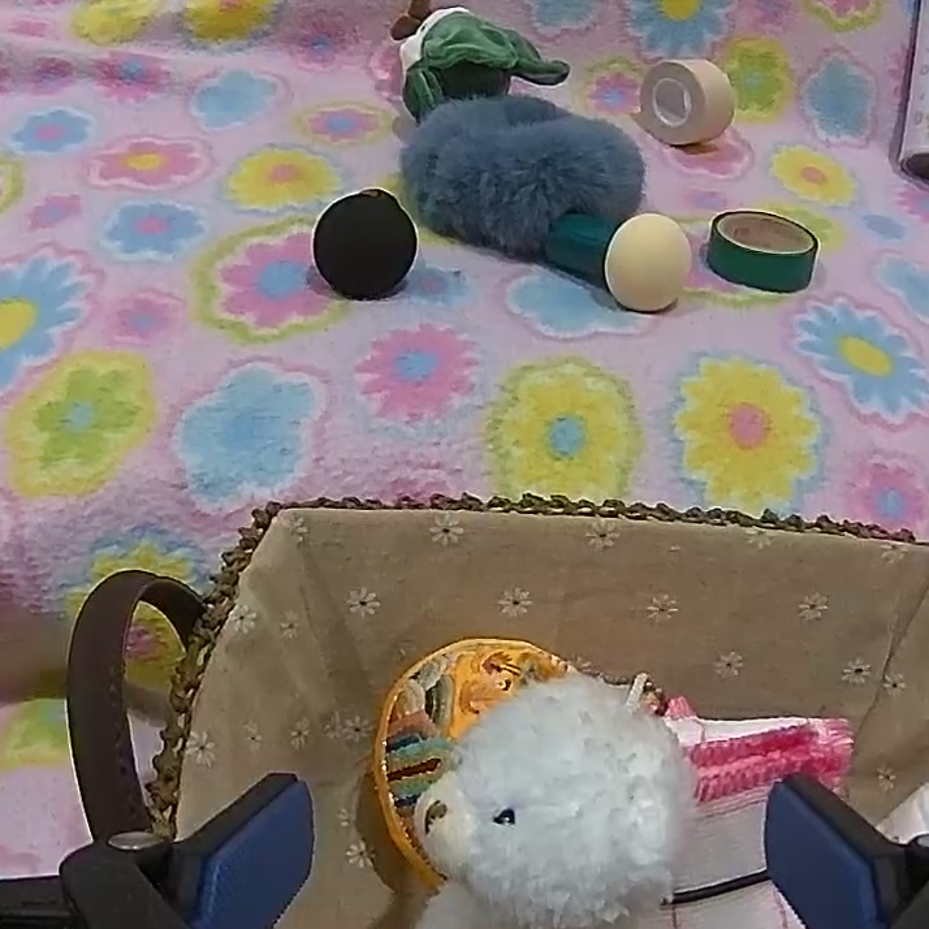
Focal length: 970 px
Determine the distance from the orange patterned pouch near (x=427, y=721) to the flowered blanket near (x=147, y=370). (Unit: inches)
Roughly 6.0 inches.

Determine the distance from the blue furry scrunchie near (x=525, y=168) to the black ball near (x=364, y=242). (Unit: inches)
Roughly 2.9 inches.

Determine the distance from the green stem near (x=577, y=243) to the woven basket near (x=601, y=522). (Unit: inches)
Roughly 5.4 inches.

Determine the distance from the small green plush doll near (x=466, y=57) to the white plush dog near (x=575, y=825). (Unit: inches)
Roughly 14.8 inches.

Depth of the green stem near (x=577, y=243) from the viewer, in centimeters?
Roughly 36.9 centimeters.

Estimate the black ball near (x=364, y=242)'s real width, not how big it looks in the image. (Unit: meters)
Roughly 0.038 meters.

